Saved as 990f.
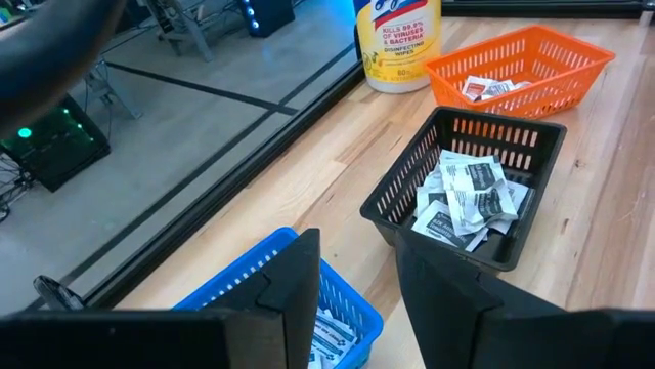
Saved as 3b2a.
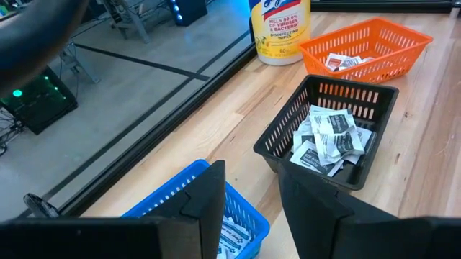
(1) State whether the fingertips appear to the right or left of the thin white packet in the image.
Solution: left
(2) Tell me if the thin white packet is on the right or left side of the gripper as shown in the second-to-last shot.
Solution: right
